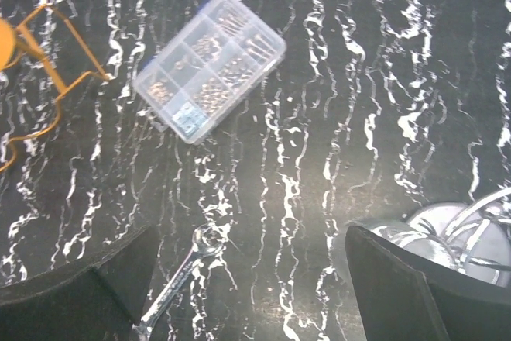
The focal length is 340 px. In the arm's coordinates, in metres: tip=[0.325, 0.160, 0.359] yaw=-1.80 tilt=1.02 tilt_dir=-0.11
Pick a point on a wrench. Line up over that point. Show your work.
Wrench: pixel (207, 242)
Going straight down, the gripper lands at: (295, 233)
Offset right in the image ≈ -0.130 m
Offset up in the image ≈ -0.012 m
Image right, in the arm's axes = (cos(yaw), sin(yaw)) = (cos(-1.80), sin(-1.80)) = (-0.227, -0.974)
Image up, in the arm's axes = (-sin(yaw), cos(yaw)) = (0.974, -0.227)
Move = offset right × image right + offset up × image up = -0.130 × (-0.227, -0.974) + (-0.012) × (0.974, -0.227) = (0.018, 0.129) m
New position = tip + move = (0.325, 0.160) + (0.018, 0.129) = (0.343, 0.289) m
Distance to move = √(0.018² + 0.129²) = 0.130 m
Lined up before the move (within 0.02 m)? 0.130 ≥ 0.02, so no
